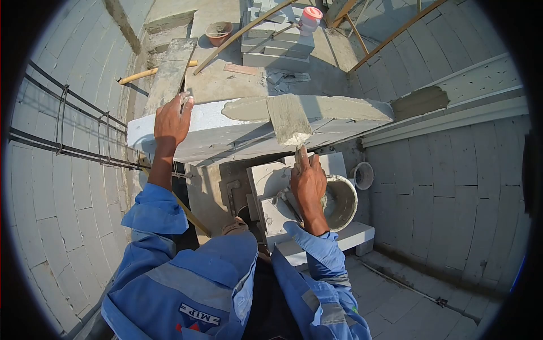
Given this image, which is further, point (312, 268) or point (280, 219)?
point (280, 219)

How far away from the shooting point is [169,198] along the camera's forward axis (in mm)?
352

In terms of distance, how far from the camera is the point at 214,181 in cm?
135.0

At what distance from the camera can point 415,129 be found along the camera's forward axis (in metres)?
0.93

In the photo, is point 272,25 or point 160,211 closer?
point 160,211

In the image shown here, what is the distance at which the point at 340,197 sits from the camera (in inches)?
35.70

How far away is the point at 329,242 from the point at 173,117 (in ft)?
1.54

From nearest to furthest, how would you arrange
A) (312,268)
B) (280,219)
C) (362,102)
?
(312,268), (362,102), (280,219)

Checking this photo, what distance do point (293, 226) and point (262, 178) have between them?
56.7 centimetres

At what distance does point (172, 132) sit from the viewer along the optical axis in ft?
1.12

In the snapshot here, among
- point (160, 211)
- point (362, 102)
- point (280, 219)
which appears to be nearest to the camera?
point (160, 211)

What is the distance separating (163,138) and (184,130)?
55 mm

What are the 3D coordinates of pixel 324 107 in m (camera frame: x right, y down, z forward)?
(0.155, -0.190, 0.459)

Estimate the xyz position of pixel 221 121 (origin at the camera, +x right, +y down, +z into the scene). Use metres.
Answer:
(-0.122, -0.128, 0.406)

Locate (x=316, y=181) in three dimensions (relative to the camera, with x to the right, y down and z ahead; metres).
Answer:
(0.112, 0.019, 0.414)

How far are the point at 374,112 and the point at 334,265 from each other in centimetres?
51.3

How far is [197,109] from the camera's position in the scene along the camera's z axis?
0.40m

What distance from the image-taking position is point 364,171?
1.55 metres

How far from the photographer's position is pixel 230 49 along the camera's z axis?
1.34 meters

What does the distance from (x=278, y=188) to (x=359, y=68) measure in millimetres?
1472

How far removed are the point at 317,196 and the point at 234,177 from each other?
99.4 cm

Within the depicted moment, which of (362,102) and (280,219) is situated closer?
(362,102)

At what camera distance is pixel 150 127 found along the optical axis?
1.179 feet
